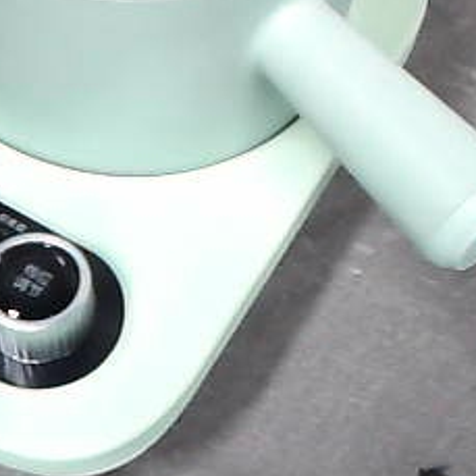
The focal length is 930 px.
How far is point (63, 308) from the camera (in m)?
0.263
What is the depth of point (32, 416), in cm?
26.6
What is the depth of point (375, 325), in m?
0.349
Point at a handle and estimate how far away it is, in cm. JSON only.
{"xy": [454, 194], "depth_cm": 23.0}
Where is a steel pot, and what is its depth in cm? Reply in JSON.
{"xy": [98, 59], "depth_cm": 26.0}
